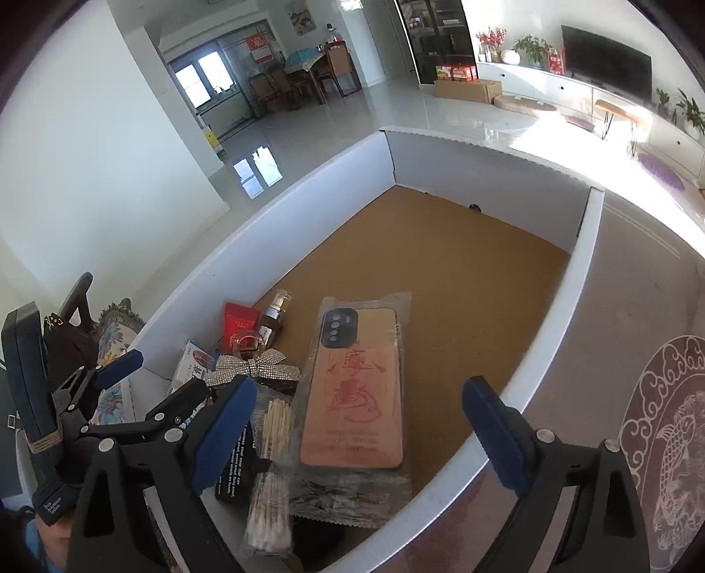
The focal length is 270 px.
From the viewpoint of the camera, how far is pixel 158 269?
1.64 m

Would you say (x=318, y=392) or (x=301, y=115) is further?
(x=301, y=115)

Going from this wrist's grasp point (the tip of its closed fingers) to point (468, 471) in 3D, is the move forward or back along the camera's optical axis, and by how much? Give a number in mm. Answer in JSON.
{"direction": "back", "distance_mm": 27}

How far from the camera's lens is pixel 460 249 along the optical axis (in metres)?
0.30

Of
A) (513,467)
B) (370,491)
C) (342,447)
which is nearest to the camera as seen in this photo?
(513,467)

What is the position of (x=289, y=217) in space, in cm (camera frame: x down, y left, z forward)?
(-10.3, 8.2, 31.2)

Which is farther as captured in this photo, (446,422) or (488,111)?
(488,111)

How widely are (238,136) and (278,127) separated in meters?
1.15

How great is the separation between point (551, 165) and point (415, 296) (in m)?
0.22

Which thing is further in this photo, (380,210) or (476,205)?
(380,210)

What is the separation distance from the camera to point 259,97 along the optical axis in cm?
362.5

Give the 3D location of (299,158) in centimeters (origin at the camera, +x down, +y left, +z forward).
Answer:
(-121.2, 48.1, 202.6)

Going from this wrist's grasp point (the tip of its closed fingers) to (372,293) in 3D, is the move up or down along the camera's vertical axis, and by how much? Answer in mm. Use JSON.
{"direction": "up", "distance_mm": 47}

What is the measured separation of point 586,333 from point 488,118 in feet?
7.50

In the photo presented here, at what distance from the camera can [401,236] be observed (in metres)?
0.34

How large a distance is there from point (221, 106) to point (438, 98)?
3.99 m

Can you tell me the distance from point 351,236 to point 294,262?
0.277ft

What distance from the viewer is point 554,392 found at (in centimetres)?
18.7

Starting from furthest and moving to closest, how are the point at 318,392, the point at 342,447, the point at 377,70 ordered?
the point at 377,70 > the point at 318,392 > the point at 342,447

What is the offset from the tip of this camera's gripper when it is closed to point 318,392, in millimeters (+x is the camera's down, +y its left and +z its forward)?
(32, 31, 72)

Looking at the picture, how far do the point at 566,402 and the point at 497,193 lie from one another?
0.26 metres

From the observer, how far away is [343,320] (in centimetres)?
25.7

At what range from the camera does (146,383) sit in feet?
0.76

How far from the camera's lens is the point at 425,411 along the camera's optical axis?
0.702 ft

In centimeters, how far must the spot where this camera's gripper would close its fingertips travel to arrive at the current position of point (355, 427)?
6.8

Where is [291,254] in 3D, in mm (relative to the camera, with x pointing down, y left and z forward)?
(-62, 84, 343)

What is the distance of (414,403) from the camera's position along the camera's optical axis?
0.22 m
